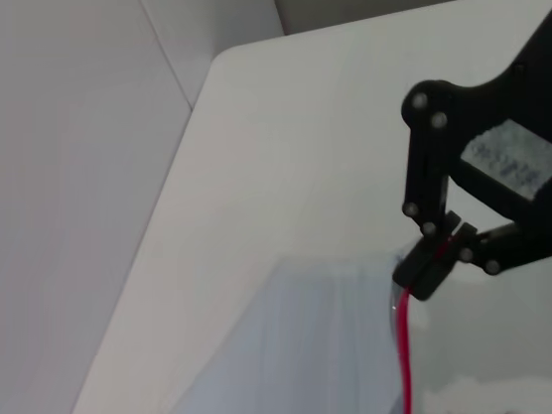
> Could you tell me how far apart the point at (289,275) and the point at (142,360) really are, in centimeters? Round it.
Approximately 13 centimeters.
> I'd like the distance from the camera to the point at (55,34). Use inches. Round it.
Estimated at 18 inches.
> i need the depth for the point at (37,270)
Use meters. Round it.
0.41 meters from the camera.
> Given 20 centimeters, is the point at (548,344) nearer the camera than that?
No.
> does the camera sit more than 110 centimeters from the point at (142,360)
No.
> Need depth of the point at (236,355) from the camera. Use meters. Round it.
Depth: 0.43 meters.
